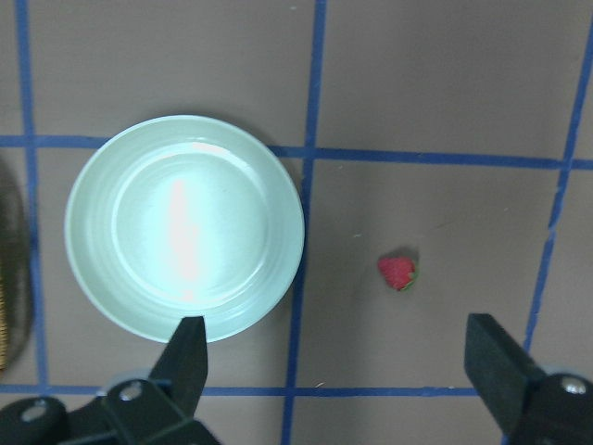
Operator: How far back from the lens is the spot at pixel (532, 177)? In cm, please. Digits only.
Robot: 40.1
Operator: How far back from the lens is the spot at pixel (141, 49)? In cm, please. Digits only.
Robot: 35.3
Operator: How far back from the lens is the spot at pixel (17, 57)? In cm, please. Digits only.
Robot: 34.9
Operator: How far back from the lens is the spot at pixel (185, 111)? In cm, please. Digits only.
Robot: 36.7
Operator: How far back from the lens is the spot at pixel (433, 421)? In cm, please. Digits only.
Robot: 45.6
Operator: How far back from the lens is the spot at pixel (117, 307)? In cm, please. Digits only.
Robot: 37.9
